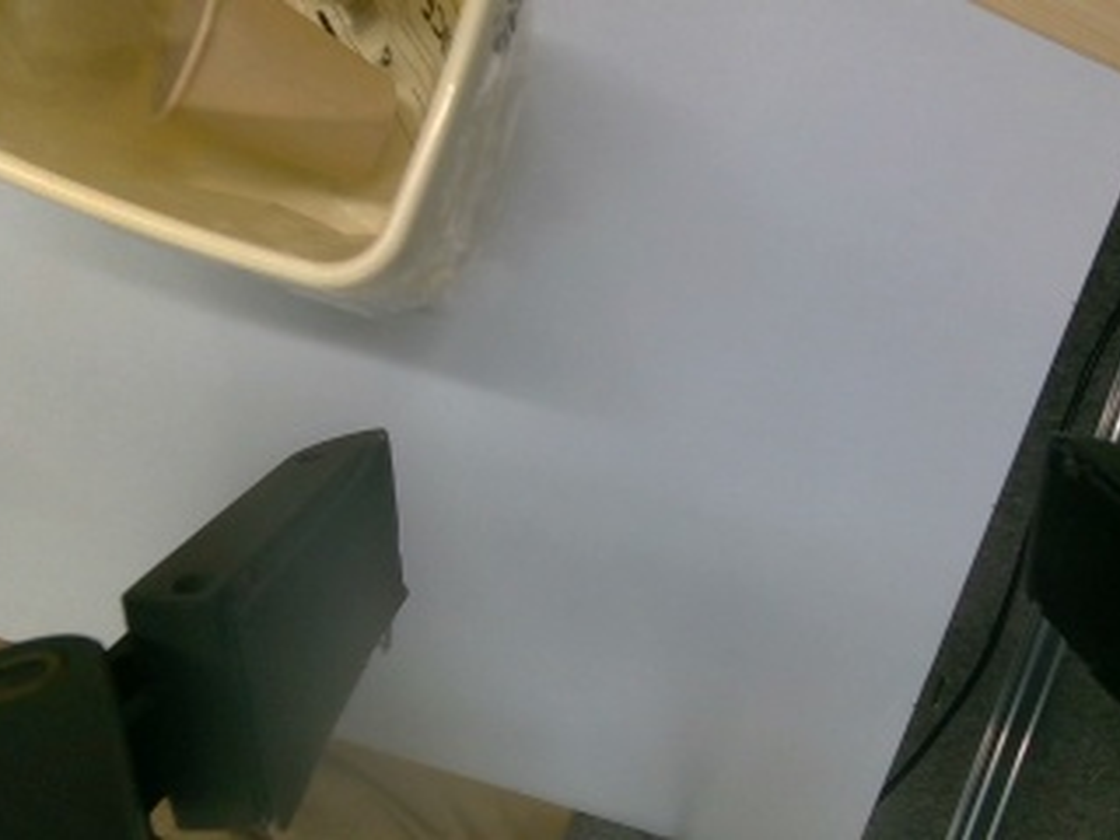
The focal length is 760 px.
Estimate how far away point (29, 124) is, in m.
0.265
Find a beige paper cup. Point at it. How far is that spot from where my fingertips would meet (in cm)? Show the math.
Where the fingertips would meet: pixel (702, 463), depth: about 11.2 cm
Beige paper cup: pixel (271, 82), depth: about 30.5 cm
Forward = object depth - fingertip depth = 30.5 - 11.2 = 19.3 cm
Right of the fingertips: about -15.8 cm
Down from the fingertips: about -14.2 cm
Distance = sqrt(forward^2 + right^2 + down^2) = sqrt(19.3^2 + (-15.8)^2 + (-14.2)^2) = 28.7 cm
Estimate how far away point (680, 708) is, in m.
0.439
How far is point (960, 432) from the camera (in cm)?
43.6
